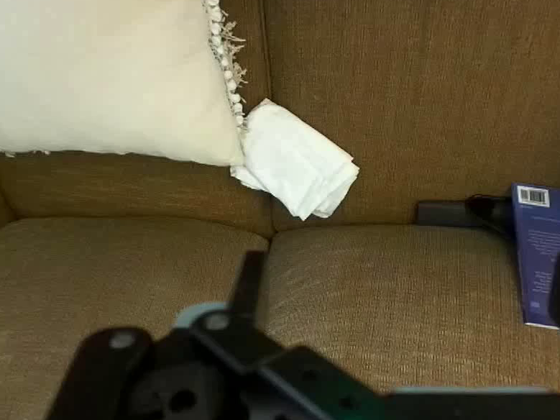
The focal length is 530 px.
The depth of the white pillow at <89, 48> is 730 millimeters.
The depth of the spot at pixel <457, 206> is 854 millimeters.
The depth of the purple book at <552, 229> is 744 millimeters.
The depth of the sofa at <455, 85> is 761 millimeters.
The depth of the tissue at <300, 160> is 857 millimeters.
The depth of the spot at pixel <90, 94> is 766 millimeters.
